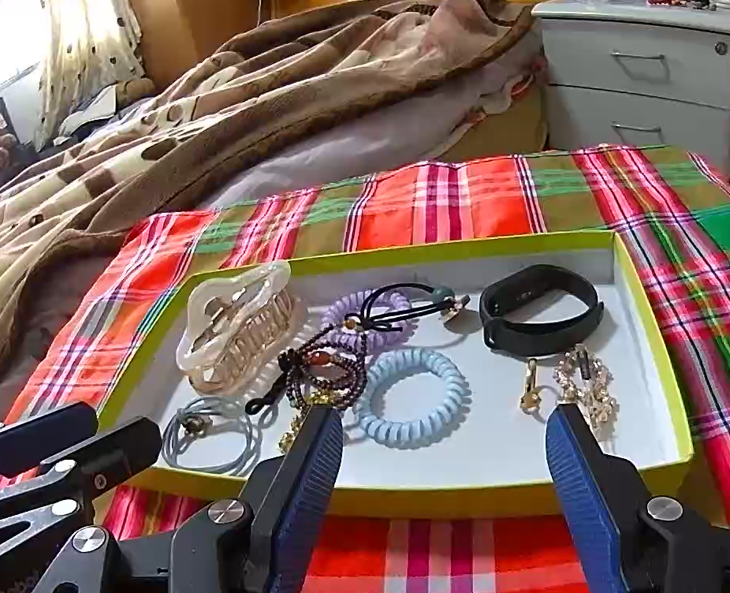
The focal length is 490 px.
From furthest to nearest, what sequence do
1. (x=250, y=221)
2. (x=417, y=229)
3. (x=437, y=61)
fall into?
(x=437, y=61)
(x=250, y=221)
(x=417, y=229)

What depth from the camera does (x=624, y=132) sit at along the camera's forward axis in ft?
2.564

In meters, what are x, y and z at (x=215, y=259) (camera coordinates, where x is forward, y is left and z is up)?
(0.400, 0.128, 0.031)

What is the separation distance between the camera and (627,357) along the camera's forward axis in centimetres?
21.0

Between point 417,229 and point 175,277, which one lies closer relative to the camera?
point 417,229

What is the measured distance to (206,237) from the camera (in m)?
0.425

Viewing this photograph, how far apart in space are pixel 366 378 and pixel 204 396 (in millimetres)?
96

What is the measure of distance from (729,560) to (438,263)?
0.233 meters

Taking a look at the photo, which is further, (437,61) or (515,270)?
(437,61)

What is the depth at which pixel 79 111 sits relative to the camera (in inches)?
80.72

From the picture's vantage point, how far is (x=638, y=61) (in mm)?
679

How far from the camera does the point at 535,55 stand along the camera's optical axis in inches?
34.92

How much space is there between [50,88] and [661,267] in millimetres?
2605

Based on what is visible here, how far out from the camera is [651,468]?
0.444 feet

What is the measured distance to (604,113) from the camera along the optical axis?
31.15 inches

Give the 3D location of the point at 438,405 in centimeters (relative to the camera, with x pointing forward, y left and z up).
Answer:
(21.9, -3.3, -5.1)

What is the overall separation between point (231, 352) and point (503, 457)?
149mm
